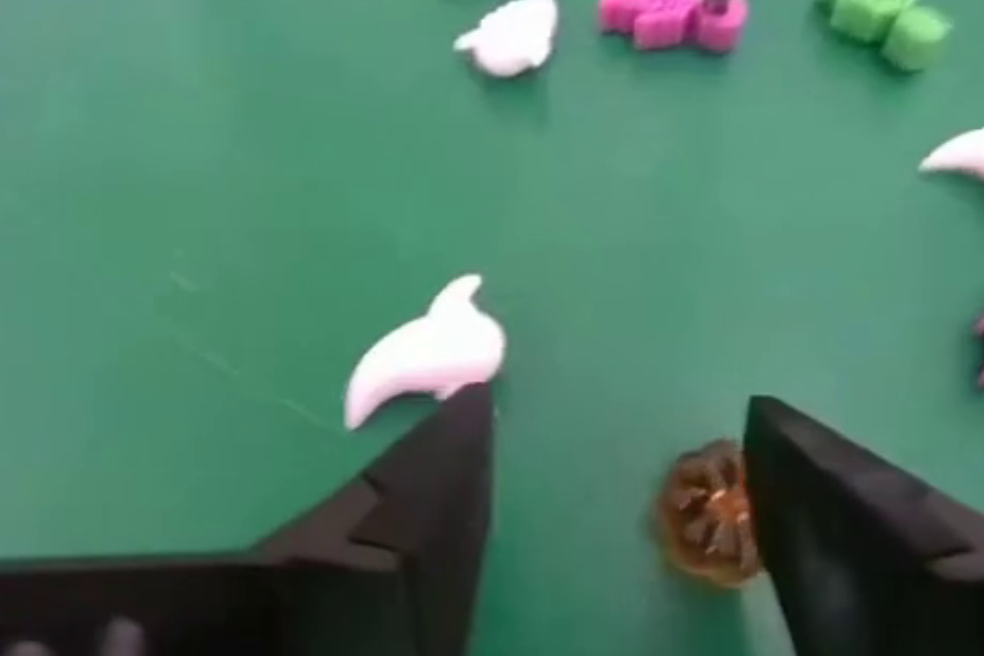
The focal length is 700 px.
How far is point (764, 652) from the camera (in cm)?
11.5
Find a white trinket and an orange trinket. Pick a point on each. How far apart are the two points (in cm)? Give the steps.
White trinket: pixel (426, 350), depth ≈ 13.2 cm
Orange trinket: pixel (706, 516), depth ≈ 12.2 cm
Difference in the image plane ≈ 5.8 cm
Depth difference = 13.2 − 12.2 = 1.0 cm
Straight-line distance = √(difference in the image plane² + depth difference²) = √(5.8² + 1.0²) = 5.9 cm
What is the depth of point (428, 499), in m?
0.070
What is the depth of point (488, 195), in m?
0.157
